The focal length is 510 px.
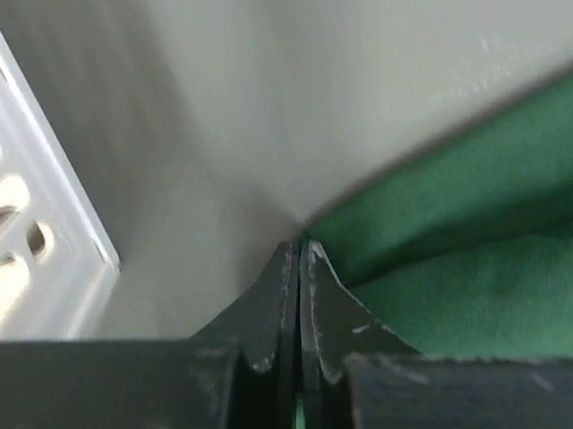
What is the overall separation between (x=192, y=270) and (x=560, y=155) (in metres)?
0.109

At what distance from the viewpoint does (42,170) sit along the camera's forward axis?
12.5cm

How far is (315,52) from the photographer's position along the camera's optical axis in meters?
0.126

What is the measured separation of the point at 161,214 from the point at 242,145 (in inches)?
1.21

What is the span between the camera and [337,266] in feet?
0.481

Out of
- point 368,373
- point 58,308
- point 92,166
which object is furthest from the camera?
point 92,166

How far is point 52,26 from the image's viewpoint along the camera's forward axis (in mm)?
120

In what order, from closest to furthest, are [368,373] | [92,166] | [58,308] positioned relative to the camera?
1. [368,373]
2. [58,308]
3. [92,166]

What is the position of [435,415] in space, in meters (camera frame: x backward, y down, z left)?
(-0.032, 0.012, -0.009)

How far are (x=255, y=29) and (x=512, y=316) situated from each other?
9.7 centimetres

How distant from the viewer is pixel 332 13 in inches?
4.79

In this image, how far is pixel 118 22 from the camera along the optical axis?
12.0 cm

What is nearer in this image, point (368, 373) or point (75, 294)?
point (368, 373)

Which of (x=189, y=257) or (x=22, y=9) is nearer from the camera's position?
(x=22, y=9)

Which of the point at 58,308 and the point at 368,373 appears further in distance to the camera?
the point at 58,308

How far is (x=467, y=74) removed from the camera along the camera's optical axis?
0.130m

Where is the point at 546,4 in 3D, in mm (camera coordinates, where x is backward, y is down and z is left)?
(-123, -53, -65)

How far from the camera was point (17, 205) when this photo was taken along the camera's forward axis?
0.368ft

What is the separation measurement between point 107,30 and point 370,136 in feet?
0.234

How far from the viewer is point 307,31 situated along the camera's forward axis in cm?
12.3

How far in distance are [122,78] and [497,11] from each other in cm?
9.5

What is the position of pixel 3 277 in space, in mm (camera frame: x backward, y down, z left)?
(-102, 12, 56)

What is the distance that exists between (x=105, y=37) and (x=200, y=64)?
0.92 inches
